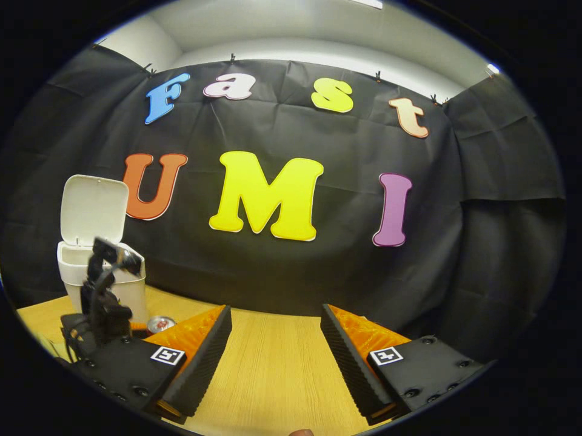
1. Estimate the distance between the camera and pixel (228, 275). [mm]
646
2. Looking at this photo, what's the depth of pixel (408, 212), in mm?
671
3. Looking at this photo, what's the depth of pixel (260, 140), in mm?
679
4. Looking at this photo, what's the depth of pixel (285, 188), in mm?
665
5. Pixel (319, 277) — depth, in mm?
660
6. Can you tell how far pixel (404, 178) is from the camera, in mm?
680
7. What is the depth value of pixel (304, 97), in mm?
708
